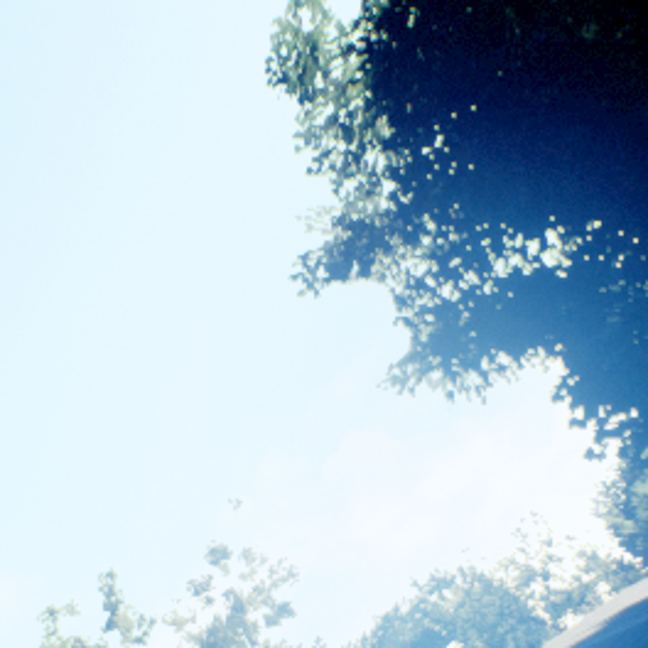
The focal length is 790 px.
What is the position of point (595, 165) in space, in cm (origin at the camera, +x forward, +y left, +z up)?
(2785, -887, 478)

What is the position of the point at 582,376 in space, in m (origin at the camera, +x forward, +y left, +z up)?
(31.38, -10.16, -2.34)

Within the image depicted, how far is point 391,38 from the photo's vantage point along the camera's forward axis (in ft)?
91.2

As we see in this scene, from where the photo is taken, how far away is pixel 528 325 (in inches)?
1284

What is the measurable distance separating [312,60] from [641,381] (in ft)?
54.2

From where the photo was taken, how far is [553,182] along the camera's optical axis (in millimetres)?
28415

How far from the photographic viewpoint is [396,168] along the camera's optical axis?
105ft

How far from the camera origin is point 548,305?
29.7 metres

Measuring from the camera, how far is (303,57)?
107ft

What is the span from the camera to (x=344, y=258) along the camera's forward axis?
110 feet

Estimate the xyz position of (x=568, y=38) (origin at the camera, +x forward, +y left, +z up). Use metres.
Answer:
(25.41, -7.03, 7.81)

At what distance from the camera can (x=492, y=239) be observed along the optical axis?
30174 mm

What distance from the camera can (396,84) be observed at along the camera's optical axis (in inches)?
1224
